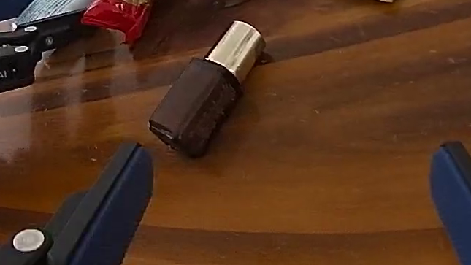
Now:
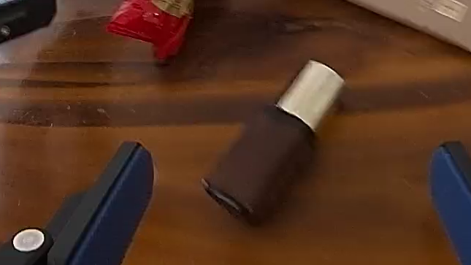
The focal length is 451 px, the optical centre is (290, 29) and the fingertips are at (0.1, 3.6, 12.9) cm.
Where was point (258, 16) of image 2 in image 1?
out of view
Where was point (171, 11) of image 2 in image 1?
[132, 1]
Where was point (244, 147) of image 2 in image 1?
[175, 91]
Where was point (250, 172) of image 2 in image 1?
[180, 110]
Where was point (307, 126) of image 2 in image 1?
[229, 72]
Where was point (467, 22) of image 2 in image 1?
out of view
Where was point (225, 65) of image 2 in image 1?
[177, 39]
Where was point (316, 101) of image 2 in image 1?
[237, 52]
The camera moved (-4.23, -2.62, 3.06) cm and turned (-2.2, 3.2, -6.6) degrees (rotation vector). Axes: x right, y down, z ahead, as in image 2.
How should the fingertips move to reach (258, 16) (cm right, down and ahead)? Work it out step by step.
Same point in image 1: out of view, so can't triangulate
Estimated depth ≈ 20.9 cm
Right of the camera = (x - centre x) * depth / focal length = (258 - 290) * 20.9 / 451 = -1.5 cm
Down from the camera = (y - centre y) * depth / focal length = (16 - 29) * 20.9 / 451 = -0.6 cm
Offset = (right, down, depth) - fingertips = (-1.5, -0.6, 20.9) - (0.1, 3.6, 12.9) = (-1.6, -4.2, 8.0) cm
Between the fingers? no
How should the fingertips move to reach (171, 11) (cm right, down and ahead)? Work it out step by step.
Same point in image 1: (132, 1)
Lens distortion: too large to triangulate
Estimated depth ≈ 19.4 cm
Right of the camera = (x - centre x) * depth / focal length = (171 - 290) * 19.4 / 451 = -5.1 cm
Down from the camera = (y - centre y) * depth / focal length = (11 - 29) * 19.4 / 451 = -0.8 cm
Offset = (right, down, depth) - fingertips = (-5.1, -0.8, 19.4) - (0.1, 3.6, 12.9) = (-5.2, -4.4, 6.5) cm
Between the fingers? no
